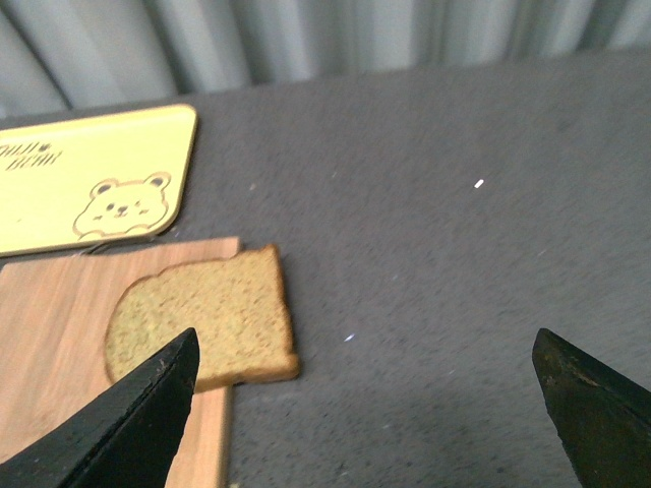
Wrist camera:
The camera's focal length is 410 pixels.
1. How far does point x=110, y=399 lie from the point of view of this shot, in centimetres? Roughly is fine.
Roughly 7 centimetres.
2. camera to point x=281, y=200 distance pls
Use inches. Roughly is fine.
Roughly 17 inches.
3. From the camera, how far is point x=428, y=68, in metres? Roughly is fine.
Roughly 0.56 metres.
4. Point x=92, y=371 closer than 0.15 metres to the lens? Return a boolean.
False
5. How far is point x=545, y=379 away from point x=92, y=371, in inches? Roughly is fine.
Roughly 13 inches.
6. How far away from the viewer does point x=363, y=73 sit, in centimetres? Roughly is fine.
Roughly 57 centimetres.
